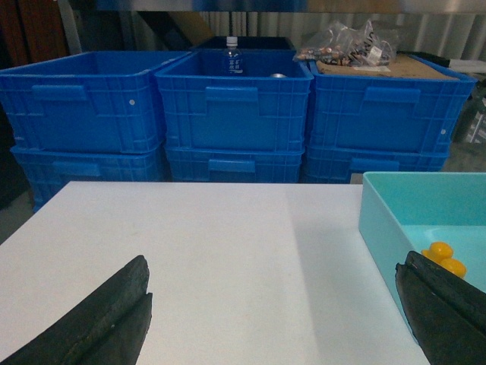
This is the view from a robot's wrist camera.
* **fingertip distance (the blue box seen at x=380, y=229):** 36.4 centimeters
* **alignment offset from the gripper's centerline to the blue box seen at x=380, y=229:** right by 17.0 centimeters / down by 19.0 centimeters
